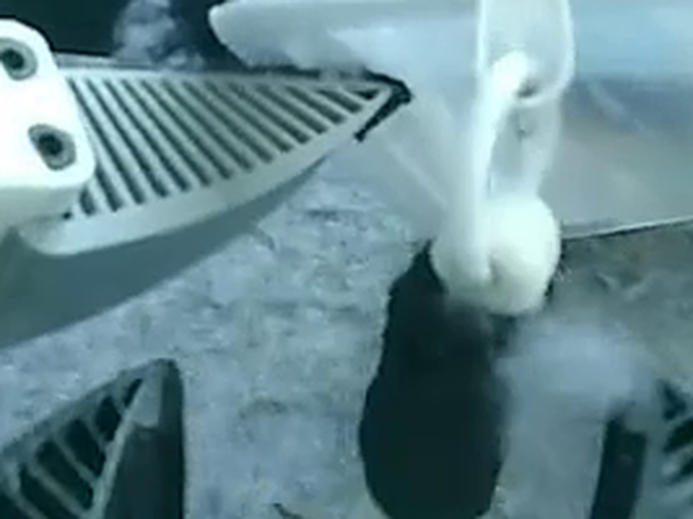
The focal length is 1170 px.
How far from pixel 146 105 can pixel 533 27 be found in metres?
0.045

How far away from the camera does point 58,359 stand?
28.3 cm

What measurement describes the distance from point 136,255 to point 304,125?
0.034 metres

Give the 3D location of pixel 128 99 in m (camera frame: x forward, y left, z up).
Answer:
(0.134, 0.025, 0.019)

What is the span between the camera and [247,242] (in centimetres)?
30.6

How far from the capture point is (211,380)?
281 mm

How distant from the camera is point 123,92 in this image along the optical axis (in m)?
0.134

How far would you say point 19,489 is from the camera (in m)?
0.104

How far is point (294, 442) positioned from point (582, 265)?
0.291ft

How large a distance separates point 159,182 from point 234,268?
17.1 cm

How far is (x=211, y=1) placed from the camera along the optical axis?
16.3 cm

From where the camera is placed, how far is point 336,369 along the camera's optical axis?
284 mm

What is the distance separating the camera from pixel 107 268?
0.416ft

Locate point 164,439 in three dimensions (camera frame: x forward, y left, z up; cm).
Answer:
(11.6, 1.8, -1.8)

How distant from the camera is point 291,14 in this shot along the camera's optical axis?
15.2 centimetres

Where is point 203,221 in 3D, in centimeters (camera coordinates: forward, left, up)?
(13.3, 1.6, 0.4)
